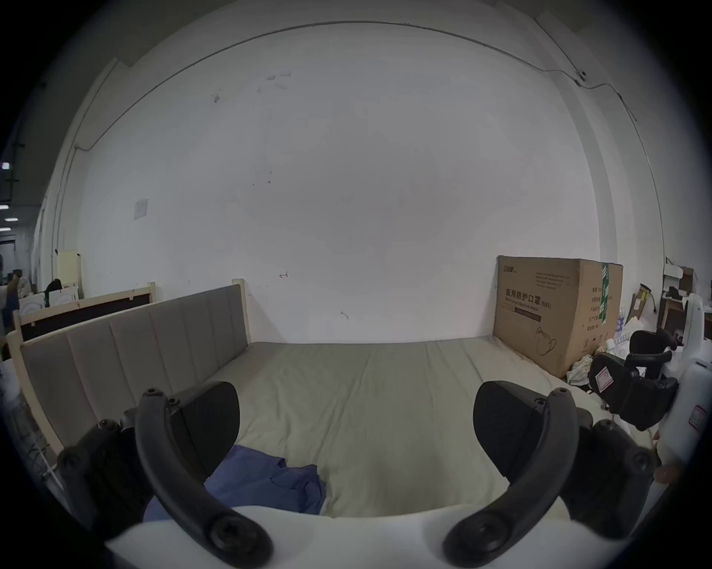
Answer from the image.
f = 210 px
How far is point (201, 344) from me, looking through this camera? 69.2 centimetres
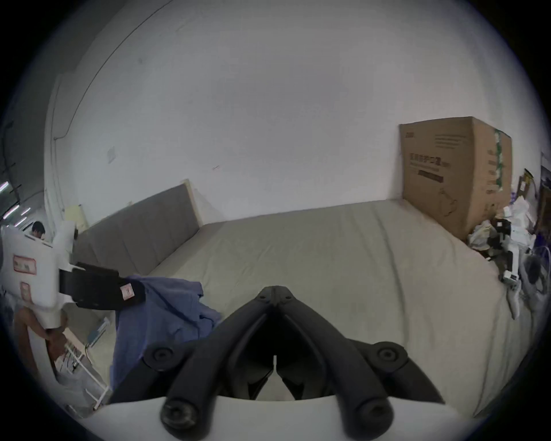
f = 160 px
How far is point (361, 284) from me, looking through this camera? 39.4 centimetres
